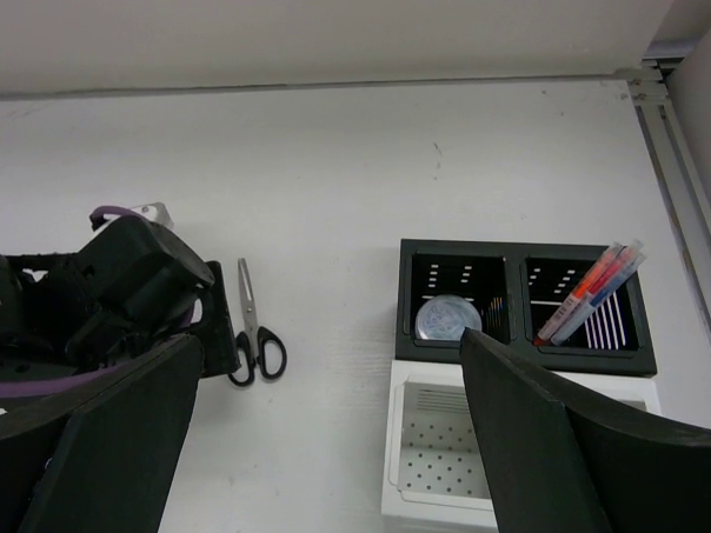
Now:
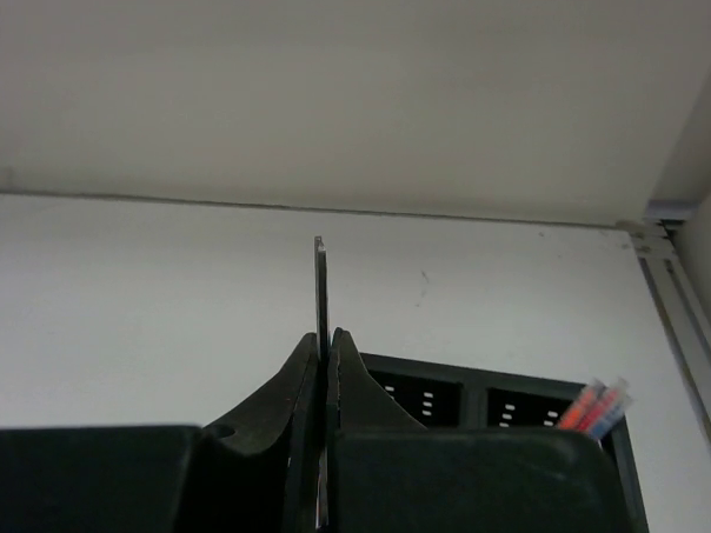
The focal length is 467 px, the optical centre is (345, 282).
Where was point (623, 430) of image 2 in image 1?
[635, 280]
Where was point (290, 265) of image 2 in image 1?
[303, 150]
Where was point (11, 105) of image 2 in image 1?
out of view
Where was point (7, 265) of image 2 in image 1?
[15, 183]
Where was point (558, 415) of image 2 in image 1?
[578, 273]
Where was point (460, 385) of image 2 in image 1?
[503, 258]
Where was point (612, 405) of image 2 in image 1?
[629, 262]
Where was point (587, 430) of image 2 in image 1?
[606, 283]
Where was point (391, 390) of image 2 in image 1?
[436, 267]
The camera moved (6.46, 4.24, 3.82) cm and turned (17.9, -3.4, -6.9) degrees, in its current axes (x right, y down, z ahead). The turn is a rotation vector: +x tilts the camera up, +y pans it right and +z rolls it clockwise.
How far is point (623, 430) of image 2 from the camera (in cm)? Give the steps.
In image 1: (635, 280)
Lens distortion: small
Corrected for the turn = (635, 280) rotated by (-17.9, 3.4, 6.9) degrees = (684, 475)
Shift in x = 684 − 623 = 61 px
Pixels from centre = 684 − 345 = 339 px
Depth = (focal length × move right − pixels from centre × move ahead) ÷ shift = (467 × 6.46 − 339 × 3.82) ÷ 61 = (3016.82 − 1294.98) ÷ 61 = 1721.84 ÷ 61 = 28.2 cm
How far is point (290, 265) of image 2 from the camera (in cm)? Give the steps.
In image 1: (303, 150)
Lens distortion: small
Corrected for the turn = (303, 150) rotated by (-17.9, 3.4, 6.9) degrees = (339, 297)
Shift in x = 339 − 290 = 49 px
Pixels from centre = 339 − 345 = -6 px
Depth = (focal length × move right − pixels from centre × move ahead) ÷ shift = (467 × 6.46 − (-6) × 3.82) ÷ 49 = (3016.82 − (-22.92)) ÷ 49 = 3039.74 ÷ 49 = 62.0 cm
